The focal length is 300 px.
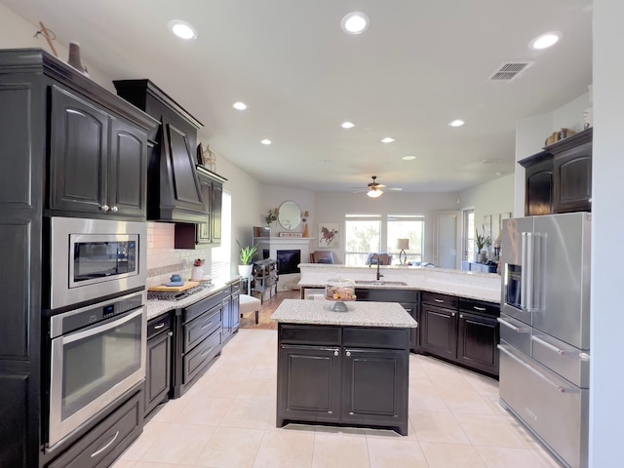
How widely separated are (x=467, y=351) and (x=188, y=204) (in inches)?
138

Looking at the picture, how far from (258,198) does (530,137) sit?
5820 mm

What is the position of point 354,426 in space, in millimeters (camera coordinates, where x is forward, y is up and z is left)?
(2389, -1544, -340)

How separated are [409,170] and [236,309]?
13.9ft

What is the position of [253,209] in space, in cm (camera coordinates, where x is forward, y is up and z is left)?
(725, 61, 141)

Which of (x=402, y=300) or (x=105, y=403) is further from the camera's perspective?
(x=402, y=300)

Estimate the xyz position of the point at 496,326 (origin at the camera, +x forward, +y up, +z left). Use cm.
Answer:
(319, -99, -198)

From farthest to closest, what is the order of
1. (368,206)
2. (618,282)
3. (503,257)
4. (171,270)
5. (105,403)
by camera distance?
1. (368,206)
2. (171,270)
3. (503,257)
4. (105,403)
5. (618,282)

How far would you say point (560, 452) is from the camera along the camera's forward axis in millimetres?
2047

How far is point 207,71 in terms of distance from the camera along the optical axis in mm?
2428

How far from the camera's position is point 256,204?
7520 millimetres

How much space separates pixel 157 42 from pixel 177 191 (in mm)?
1260

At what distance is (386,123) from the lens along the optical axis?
3.48 m

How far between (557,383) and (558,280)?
729 millimetres

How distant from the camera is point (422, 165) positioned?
5.57 m

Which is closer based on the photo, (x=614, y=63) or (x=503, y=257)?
(x=614, y=63)

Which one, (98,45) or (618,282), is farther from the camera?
(98,45)

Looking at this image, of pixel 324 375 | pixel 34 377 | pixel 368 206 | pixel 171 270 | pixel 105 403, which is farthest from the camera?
pixel 368 206

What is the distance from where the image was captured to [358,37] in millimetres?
1959

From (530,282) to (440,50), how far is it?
6.29 ft

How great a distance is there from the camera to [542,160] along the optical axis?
9.53ft

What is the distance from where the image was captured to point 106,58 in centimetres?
227

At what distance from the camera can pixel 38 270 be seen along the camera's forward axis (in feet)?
4.76
